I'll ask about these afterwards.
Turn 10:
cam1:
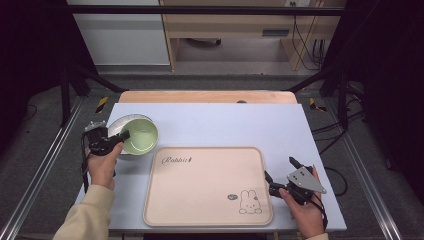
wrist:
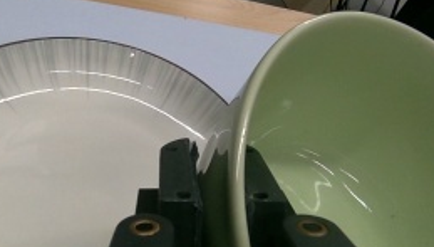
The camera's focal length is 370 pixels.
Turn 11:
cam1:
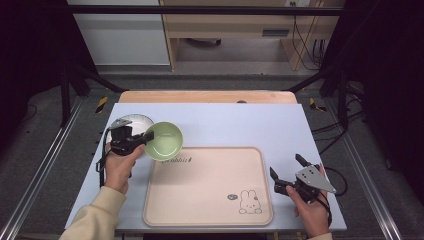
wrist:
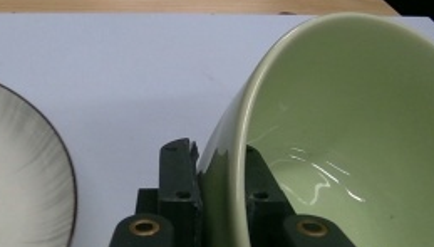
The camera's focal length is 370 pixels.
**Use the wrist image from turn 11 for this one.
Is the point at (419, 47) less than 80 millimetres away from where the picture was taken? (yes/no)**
no

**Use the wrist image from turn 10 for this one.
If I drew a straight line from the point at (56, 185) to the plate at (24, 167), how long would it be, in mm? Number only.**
19

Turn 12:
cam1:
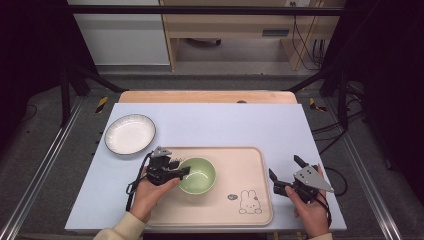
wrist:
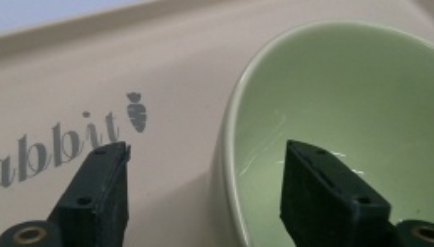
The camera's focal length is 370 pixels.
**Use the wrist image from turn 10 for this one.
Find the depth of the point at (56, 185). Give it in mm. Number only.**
175

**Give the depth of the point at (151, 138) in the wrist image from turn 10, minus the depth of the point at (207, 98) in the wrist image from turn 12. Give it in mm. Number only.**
45

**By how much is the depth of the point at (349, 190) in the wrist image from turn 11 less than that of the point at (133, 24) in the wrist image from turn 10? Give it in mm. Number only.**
143

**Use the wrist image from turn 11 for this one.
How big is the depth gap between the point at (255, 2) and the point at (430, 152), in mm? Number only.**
356

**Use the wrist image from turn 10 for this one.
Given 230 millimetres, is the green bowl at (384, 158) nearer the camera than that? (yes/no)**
yes

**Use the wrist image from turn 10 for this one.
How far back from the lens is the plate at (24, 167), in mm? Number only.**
174

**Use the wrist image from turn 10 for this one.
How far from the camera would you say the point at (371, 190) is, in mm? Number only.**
146

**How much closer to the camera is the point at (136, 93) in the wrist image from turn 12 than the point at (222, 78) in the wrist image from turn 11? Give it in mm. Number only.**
174

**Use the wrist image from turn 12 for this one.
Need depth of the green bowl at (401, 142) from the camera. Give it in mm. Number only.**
154

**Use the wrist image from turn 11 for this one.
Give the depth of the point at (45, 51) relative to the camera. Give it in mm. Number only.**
276

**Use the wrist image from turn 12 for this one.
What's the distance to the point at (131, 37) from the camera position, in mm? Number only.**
175

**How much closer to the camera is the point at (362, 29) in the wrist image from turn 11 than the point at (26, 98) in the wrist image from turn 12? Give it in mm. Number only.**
28

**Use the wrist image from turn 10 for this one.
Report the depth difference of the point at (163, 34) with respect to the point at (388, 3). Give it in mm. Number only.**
-1612

